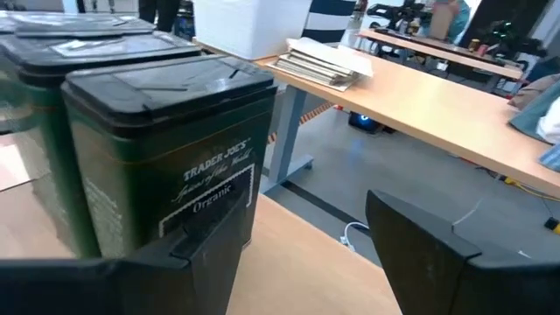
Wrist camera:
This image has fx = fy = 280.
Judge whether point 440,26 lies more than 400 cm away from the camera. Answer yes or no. no
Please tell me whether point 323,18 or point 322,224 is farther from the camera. point 322,224
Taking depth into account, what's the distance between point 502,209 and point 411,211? approx. 230.3 cm
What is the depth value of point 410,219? approx. 8.0 cm
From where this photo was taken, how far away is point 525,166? approx. 64.7 cm
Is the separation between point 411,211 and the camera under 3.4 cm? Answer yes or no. no
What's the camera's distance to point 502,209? approx. 185.4 cm
